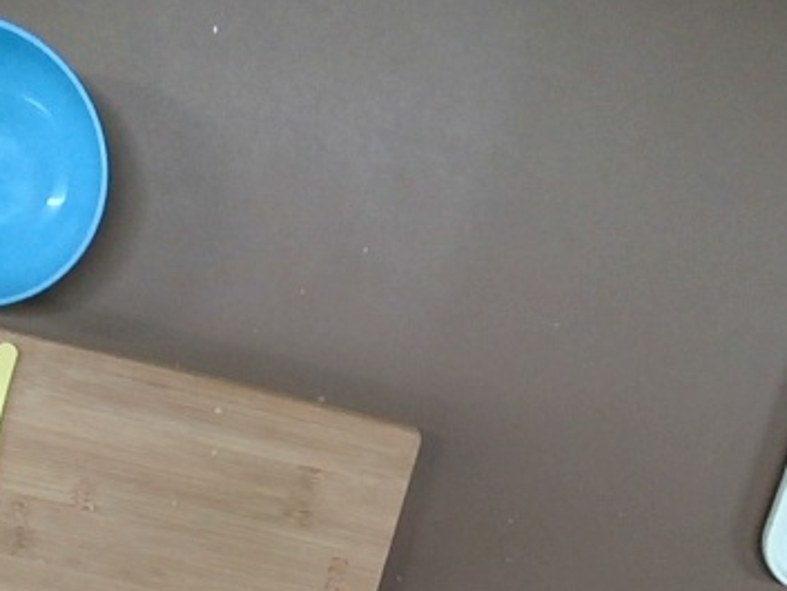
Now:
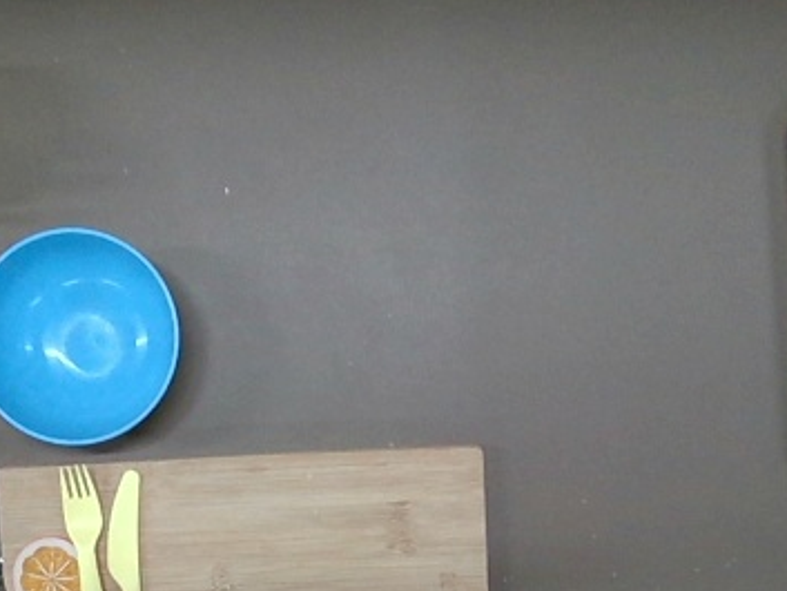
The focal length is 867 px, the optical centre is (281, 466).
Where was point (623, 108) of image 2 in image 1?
[716, 86]
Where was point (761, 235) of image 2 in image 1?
out of view
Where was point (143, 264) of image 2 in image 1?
[82, 97]
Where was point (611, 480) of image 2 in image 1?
[546, 508]
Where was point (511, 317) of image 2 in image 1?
[502, 296]
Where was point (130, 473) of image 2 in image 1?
[7, 346]
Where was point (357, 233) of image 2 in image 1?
[359, 137]
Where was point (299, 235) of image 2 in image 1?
[289, 116]
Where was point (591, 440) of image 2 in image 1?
[541, 459]
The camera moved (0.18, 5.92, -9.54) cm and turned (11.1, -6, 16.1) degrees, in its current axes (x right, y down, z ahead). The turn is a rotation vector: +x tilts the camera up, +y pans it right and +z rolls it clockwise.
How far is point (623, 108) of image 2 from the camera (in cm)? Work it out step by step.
In image 1: (716, 86)
Lens distortion: small
With the camera's turn undone = (716, 86) rotated by (-11.1, 6, -16.1) degrees = (697, 145)
Shift in x = 697 - 623 = 74 px
Pixels from centre = 697 - 281 = 416 px
Depth = (focal length × move right - pixels from centre × move ahead) / shift = (867 × 0.18 - 416 × (-9.54)) / 74 = (156.06 - (-3968.64)) / 74 = 4124.7 / 74 = 55.7 cm
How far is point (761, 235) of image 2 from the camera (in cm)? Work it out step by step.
In image 1: out of view, so can't triangulate
Depth ≈ 56.2 cm
